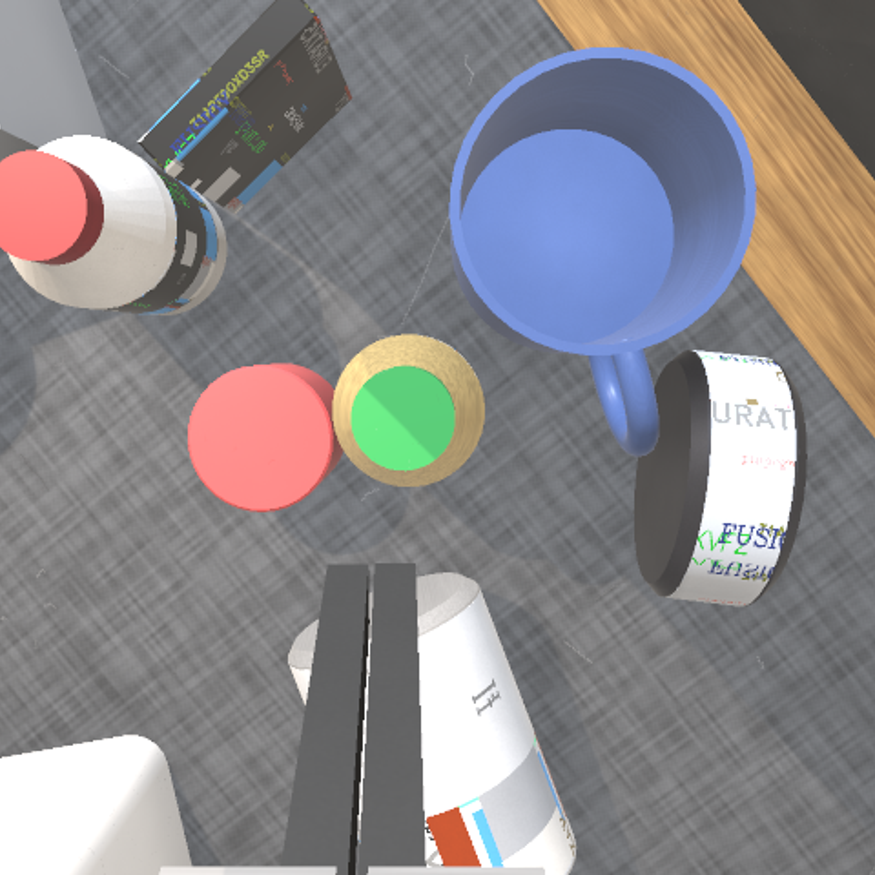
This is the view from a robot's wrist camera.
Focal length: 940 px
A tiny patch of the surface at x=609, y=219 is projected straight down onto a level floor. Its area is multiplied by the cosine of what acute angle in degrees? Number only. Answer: 0
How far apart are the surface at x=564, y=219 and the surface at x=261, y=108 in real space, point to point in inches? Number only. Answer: 4.9
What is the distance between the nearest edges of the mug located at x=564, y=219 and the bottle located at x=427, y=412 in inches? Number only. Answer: 0.6
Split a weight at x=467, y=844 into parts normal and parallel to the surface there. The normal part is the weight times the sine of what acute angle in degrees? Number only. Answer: 81
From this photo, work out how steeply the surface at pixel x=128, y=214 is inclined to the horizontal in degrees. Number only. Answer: 59
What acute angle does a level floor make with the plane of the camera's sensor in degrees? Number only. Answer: 6
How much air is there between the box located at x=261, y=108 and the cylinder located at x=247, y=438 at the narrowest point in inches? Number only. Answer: 2.4
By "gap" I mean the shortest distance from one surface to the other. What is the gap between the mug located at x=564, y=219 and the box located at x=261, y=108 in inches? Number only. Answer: 2.1
